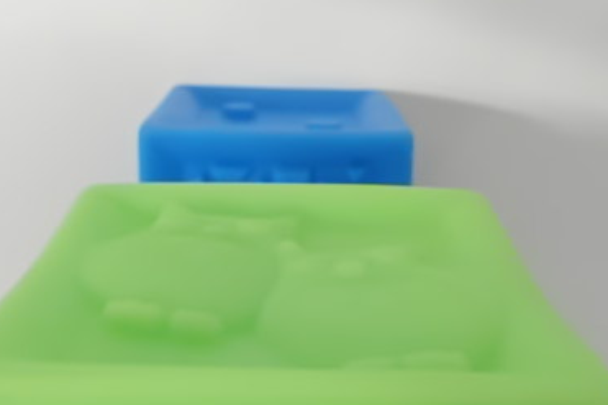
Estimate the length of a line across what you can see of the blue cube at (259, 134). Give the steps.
True size ≈ 5.2 cm
Opposite edges: (140, 133), (412, 136)
Size in pixels = sqrt((412 - 140)^2 + (136 - 133)^2) = 272 px
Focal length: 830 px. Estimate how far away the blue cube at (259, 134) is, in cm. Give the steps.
Distance = focal length * true size / size in pixels = 830 * 5.2 / 272 = 15.9 cm
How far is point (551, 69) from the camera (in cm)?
20.3
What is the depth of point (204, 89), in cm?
20.3
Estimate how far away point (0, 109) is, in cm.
20.7
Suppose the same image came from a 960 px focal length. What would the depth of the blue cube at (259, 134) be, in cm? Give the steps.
Distance = focal length * true size / size in pixels = 960 * 5.2 / 272 = 18.4 cm
